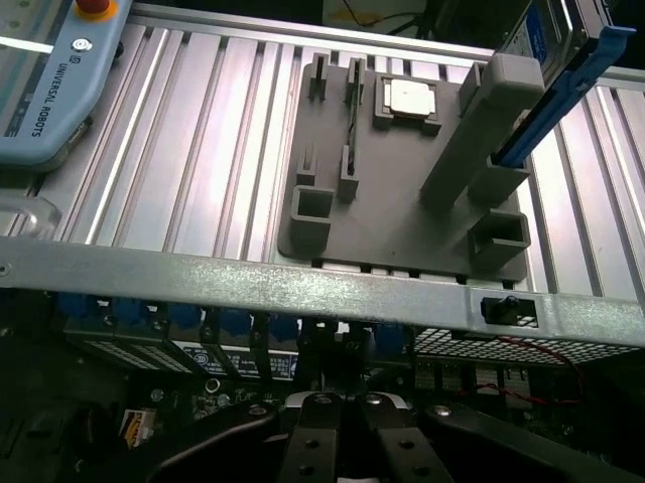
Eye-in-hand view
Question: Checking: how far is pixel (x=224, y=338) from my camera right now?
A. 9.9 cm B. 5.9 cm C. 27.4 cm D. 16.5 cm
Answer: D.

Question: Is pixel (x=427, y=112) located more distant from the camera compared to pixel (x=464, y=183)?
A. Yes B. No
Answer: A.

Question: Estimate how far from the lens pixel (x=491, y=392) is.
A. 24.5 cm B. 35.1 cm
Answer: A.

